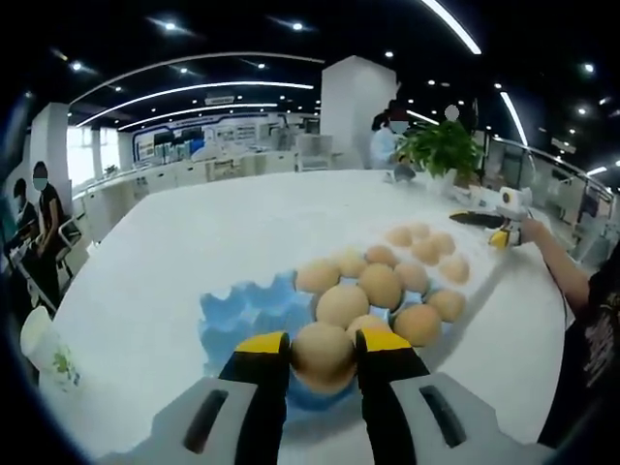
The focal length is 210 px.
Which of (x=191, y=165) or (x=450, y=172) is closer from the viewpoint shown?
(x=450, y=172)

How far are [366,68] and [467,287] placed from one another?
3848 mm

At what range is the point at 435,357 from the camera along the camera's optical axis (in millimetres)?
148

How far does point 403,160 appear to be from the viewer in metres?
0.934

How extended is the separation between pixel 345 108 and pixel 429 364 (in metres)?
3.604

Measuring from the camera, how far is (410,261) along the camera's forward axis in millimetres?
245

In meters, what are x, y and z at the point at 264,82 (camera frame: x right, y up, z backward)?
(-1.241, 3.603, -3.709)

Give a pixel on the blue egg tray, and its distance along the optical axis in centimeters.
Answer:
(242,315), 15.8 centimeters

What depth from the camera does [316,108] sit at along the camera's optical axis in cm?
479.9

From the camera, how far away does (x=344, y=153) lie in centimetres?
308.6

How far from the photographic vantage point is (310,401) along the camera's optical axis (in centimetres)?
10.4

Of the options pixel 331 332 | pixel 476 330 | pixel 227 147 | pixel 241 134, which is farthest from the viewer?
pixel 241 134

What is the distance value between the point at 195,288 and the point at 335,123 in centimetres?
365.3

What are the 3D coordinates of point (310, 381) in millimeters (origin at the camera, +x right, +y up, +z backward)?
(-4, -76, -88)

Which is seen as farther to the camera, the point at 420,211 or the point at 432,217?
the point at 420,211

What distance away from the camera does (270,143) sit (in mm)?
3295

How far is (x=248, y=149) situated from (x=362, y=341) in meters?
3.481

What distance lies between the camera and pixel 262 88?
4454mm
